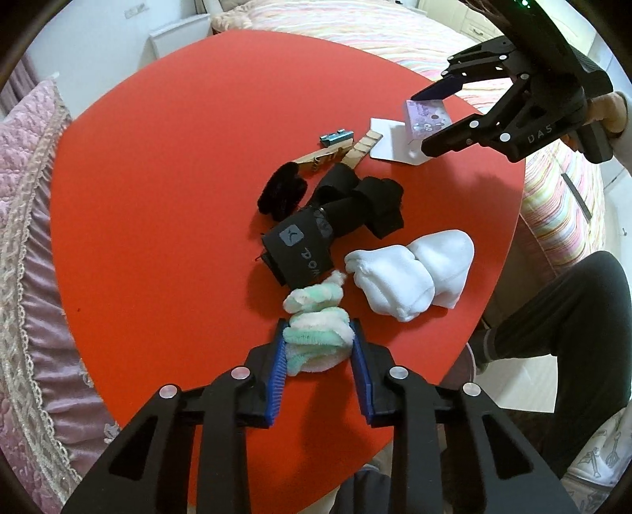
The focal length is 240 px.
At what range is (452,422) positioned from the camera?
0.060 meters

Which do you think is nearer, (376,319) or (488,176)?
(376,319)

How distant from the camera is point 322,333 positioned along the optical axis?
10.1 cm

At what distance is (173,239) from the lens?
5.77 inches

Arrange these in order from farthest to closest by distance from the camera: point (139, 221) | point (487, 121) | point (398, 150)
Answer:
1. point (398, 150)
2. point (139, 221)
3. point (487, 121)

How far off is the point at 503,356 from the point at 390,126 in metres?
0.522

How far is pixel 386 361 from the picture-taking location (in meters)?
0.087

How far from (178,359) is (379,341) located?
11.8 centimetres

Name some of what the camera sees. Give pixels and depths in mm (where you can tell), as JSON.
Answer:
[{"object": "red table", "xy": [165, 166], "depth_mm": 172}, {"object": "pink quilt", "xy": [24, 237]}, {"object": "purple box", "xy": [425, 117], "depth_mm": 156}]

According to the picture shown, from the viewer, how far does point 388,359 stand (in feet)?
0.289

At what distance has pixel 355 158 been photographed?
0.569 ft

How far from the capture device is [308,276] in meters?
0.113

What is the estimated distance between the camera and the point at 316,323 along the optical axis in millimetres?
103

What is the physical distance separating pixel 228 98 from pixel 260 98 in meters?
0.040

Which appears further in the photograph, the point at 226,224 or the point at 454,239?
the point at 226,224

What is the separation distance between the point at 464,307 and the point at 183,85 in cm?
41.9

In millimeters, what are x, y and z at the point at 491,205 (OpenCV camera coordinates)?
(155, -56, 173)

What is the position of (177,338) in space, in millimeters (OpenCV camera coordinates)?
(-84, 42, 123)
